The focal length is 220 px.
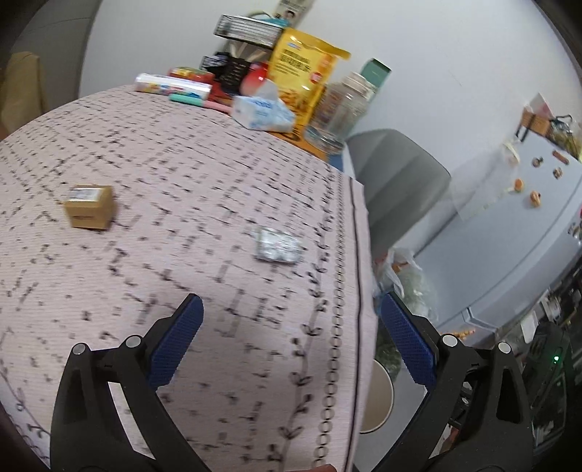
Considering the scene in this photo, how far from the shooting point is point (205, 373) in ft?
0.408

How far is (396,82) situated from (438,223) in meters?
0.771

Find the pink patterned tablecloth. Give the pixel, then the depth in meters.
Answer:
(182, 163), 0.266 meters

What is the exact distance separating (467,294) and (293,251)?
0.961 m

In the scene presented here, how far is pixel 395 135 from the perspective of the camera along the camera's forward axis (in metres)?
0.794

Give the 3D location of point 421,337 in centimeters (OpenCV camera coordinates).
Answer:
(5.2, 4.2, 7.1)

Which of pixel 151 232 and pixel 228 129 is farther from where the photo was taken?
pixel 228 129

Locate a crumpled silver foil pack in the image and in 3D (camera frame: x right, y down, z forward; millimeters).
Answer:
[278, 245], at (-11, 12, 210)

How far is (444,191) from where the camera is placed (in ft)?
1.956

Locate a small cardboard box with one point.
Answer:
[89,207]

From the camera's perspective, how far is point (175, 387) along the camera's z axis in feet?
0.348

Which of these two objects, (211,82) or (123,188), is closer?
(123,188)

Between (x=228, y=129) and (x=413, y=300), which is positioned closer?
(x=228, y=129)

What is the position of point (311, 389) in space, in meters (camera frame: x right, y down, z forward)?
(0.017, 0.126, 0.146)

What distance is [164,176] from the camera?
23.5cm

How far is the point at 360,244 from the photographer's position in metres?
0.330

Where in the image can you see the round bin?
(382, 399)

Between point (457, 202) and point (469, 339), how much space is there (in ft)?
2.338

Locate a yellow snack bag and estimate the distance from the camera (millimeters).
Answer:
[302, 69], 519 millimeters

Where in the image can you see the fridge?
[509,225]

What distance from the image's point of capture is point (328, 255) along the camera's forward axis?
273mm

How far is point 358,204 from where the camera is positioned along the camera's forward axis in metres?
0.423

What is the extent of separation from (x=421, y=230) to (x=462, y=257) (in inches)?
12.14
